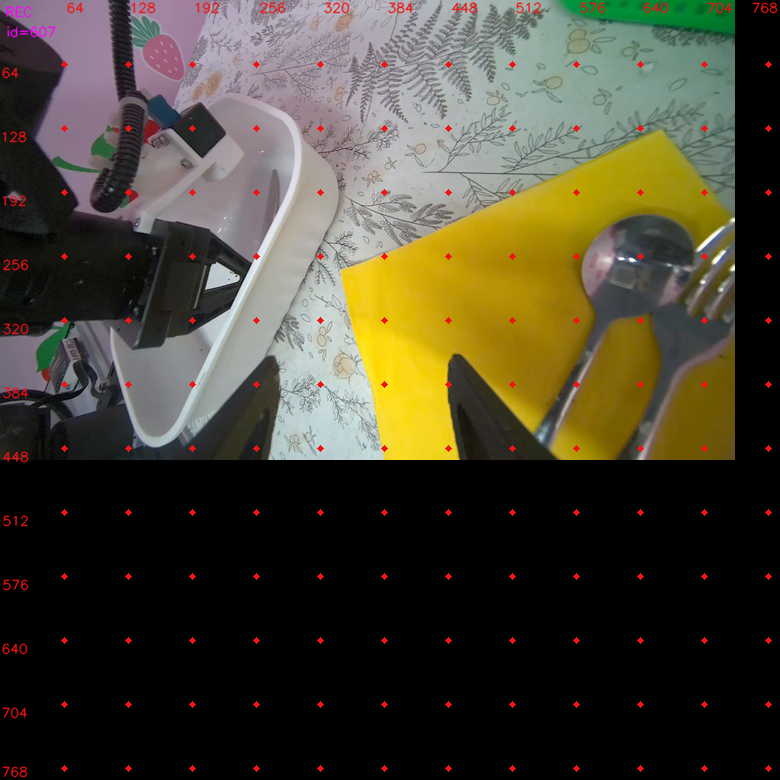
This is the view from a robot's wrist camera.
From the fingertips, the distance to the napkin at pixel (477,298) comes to 92 millimeters.
